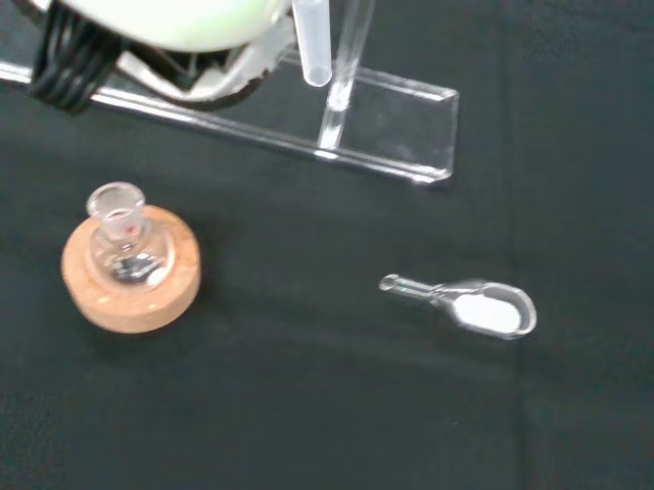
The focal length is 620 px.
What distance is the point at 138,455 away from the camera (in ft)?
1.180

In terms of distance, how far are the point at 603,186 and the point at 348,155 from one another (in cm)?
21.7

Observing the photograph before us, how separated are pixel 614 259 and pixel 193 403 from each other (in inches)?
13.19

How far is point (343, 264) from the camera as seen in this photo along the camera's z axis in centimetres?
44.6

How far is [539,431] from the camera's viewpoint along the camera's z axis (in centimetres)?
40.9

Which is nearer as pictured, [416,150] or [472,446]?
[472,446]

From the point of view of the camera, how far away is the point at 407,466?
383 mm

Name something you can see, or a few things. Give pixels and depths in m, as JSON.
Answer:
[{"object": "flask", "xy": [120, 240], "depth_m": 0.353}]

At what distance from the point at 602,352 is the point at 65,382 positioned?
35.7cm

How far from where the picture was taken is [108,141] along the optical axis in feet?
1.522

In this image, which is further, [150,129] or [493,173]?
[493,173]

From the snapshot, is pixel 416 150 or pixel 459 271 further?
pixel 416 150

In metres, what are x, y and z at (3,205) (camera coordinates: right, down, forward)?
(-0.219, -0.027, 0.423)

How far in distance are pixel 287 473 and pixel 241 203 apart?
0.628 feet

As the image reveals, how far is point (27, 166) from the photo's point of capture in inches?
17.38

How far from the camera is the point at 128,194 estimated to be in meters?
0.340

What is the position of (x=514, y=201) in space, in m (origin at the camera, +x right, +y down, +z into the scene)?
(0.148, -0.036, 0.503)

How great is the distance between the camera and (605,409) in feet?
1.396
